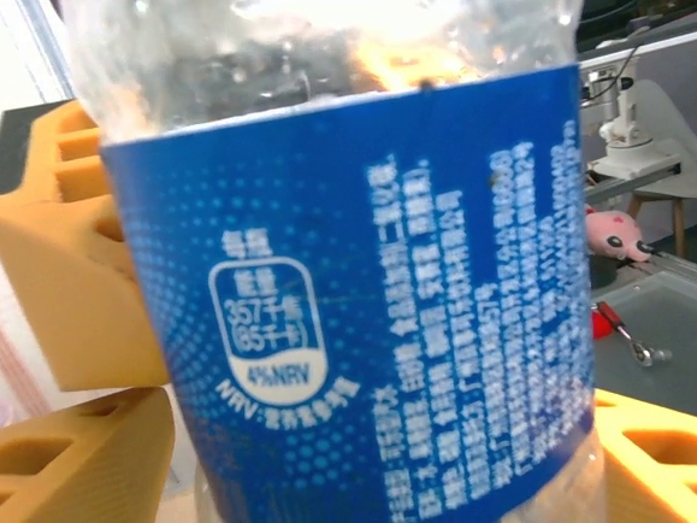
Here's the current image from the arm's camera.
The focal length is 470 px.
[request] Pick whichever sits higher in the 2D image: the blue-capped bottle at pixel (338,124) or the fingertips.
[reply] the blue-capped bottle at pixel (338,124)
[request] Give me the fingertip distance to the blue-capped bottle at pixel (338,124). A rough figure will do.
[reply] 0.07 m
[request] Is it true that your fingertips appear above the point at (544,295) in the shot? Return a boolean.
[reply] false
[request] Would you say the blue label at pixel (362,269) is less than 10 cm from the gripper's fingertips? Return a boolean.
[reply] true
